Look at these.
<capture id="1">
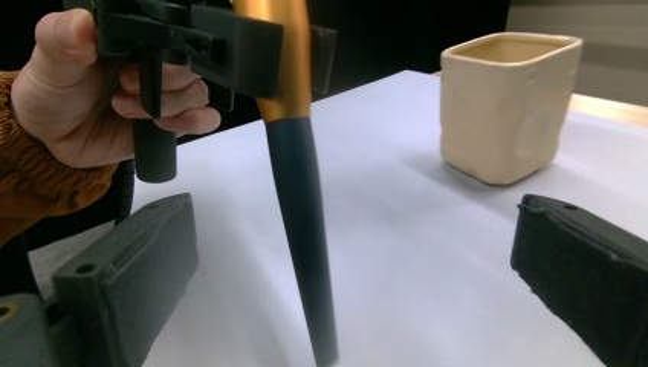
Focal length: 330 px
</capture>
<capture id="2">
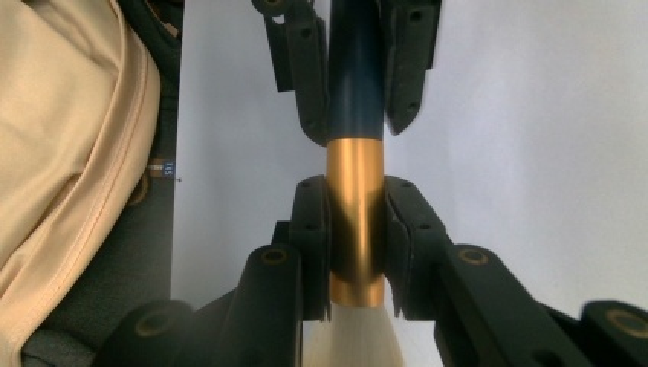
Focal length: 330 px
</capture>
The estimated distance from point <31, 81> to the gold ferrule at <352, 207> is 0.220 m.
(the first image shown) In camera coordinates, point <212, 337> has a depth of 0.213 m.
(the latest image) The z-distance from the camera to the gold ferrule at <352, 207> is 0.082 m.
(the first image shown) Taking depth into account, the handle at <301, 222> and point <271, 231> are 0.179 m apart.
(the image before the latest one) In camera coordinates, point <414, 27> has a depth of 1.061 m.
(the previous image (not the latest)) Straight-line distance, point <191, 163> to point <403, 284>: 0.326 m.
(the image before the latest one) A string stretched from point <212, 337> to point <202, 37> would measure 0.184 m.
